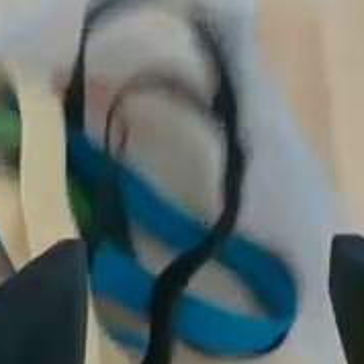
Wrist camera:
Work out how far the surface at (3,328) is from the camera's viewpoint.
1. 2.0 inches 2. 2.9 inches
2
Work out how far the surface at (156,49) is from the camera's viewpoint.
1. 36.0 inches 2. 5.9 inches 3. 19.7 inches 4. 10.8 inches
4
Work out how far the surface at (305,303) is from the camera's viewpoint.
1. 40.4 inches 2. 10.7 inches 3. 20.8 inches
2
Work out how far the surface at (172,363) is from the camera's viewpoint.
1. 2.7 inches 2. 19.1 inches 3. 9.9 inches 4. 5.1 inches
3
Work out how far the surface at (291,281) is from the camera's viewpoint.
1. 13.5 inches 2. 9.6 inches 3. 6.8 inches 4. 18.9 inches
2
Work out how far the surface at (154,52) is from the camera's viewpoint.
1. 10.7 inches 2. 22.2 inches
1
